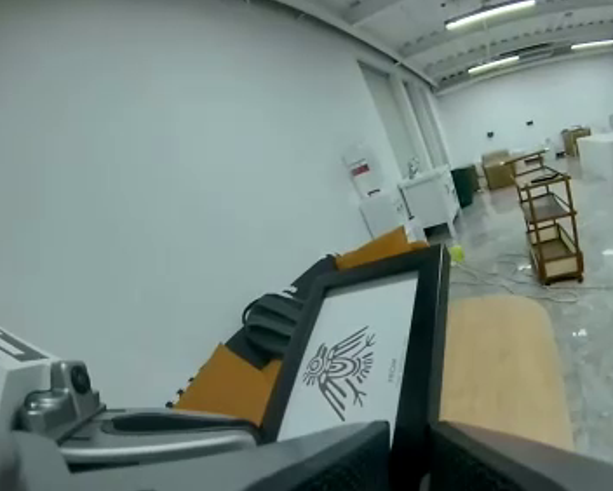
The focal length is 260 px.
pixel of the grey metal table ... Not visible
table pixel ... (497, 363)
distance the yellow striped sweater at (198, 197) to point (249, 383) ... Not in the image
